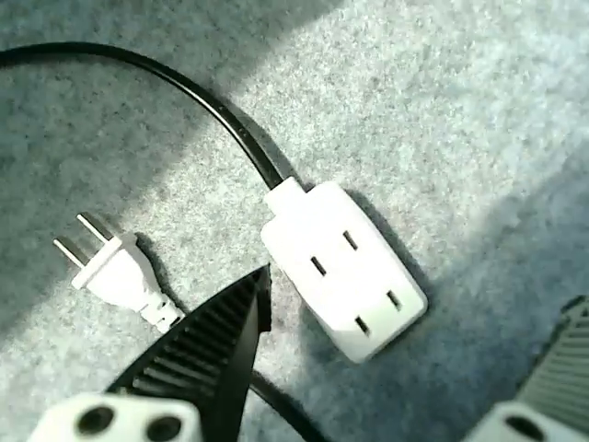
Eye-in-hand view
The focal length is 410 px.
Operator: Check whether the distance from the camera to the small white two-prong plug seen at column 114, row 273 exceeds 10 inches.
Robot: no
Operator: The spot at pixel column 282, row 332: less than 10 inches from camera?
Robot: yes
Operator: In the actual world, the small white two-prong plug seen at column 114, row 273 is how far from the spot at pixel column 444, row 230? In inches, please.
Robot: 4.3
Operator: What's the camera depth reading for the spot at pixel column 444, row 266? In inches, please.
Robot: 5.3
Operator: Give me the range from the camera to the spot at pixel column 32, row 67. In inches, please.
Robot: 5.7
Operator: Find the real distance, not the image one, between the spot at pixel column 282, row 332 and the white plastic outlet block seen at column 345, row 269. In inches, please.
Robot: 1.4
